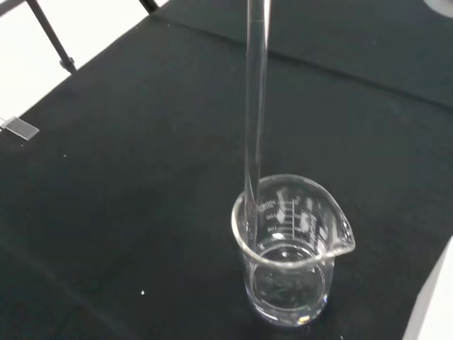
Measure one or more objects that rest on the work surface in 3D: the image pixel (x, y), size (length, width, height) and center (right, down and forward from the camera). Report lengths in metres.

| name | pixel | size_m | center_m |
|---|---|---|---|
| clear glass beaker | [288, 258] | [0.068, 0.067, 0.097] | [0.042, 0.061, 0.307] |

